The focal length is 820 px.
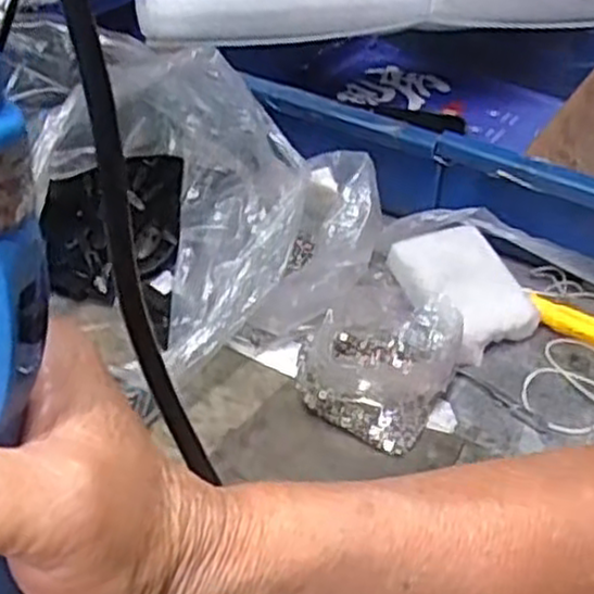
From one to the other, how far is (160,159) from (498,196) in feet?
0.679

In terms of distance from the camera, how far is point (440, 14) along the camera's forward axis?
61.6 centimetres

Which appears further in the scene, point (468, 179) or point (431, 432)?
point (468, 179)

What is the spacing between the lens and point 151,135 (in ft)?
1.647

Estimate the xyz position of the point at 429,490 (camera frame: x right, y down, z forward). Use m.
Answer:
(0.040, 0.058, 0.247)

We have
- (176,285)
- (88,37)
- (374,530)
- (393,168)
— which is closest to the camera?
(88,37)

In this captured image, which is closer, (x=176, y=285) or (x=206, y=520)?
(x=206, y=520)

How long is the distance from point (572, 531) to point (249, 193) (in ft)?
0.969

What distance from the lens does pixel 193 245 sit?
47.2cm

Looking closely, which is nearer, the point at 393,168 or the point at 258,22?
the point at 393,168

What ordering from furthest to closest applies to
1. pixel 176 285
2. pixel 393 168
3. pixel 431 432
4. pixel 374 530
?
pixel 393 168
pixel 176 285
pixel 431 432
pixel 374 530

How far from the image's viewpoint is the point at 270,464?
398mm

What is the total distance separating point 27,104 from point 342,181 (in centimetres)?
18.7

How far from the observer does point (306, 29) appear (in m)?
0.594

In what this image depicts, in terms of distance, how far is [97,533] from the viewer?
7.25 inches

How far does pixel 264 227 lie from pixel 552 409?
186 mm

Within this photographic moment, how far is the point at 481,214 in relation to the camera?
501 millimetres

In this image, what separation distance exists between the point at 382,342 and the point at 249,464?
10.4 cm

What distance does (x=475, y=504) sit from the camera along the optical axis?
0.244m

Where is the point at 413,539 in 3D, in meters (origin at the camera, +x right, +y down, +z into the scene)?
(0.033, 0.069, 0.235)

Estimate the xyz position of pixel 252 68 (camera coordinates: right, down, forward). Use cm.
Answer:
(-3.0, -15.5, 55.7)

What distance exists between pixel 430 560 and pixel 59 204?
0.354 m

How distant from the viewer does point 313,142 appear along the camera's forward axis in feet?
1.796
